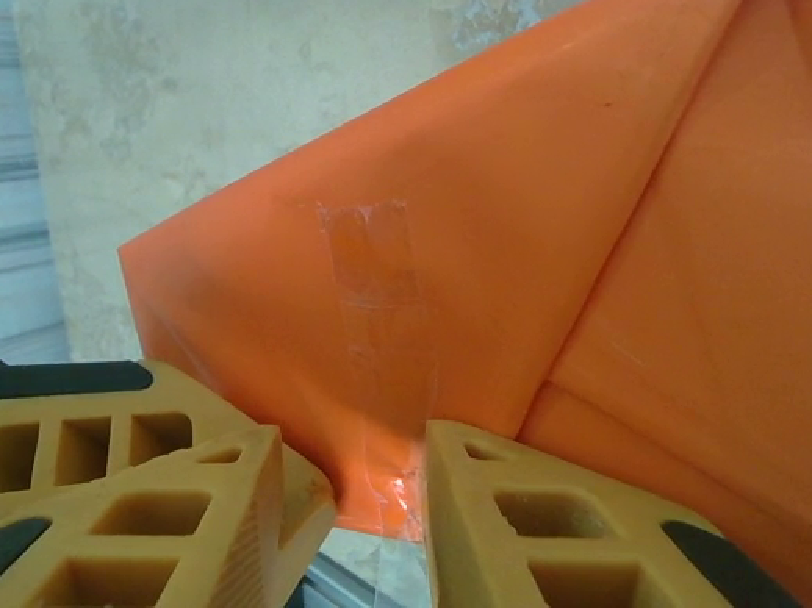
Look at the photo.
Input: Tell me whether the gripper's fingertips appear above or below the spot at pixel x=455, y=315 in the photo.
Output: Below
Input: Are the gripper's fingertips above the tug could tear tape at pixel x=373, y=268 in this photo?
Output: No
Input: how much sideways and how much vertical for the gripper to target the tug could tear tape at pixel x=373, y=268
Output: Right by 2 millimetres; up by 27 millimetres
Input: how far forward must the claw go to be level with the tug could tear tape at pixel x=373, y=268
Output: 10 millimetres
